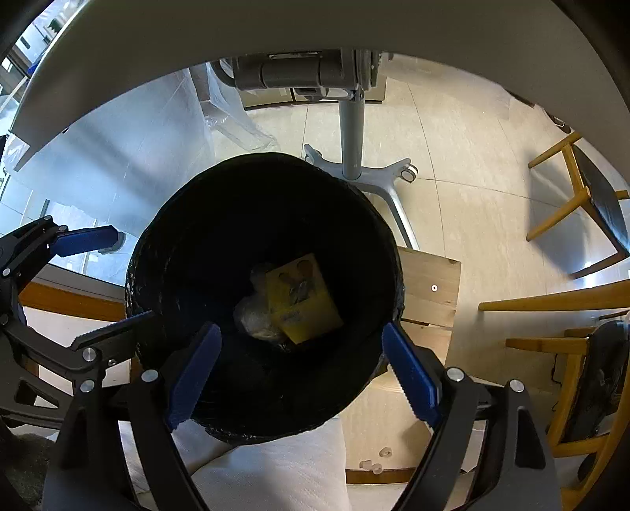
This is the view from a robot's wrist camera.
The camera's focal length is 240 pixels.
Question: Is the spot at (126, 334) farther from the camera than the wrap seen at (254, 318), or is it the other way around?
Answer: The wrap seen at (254, 318).

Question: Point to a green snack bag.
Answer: Not visible.

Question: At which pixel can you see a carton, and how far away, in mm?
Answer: (303, 303), 280 millimetres

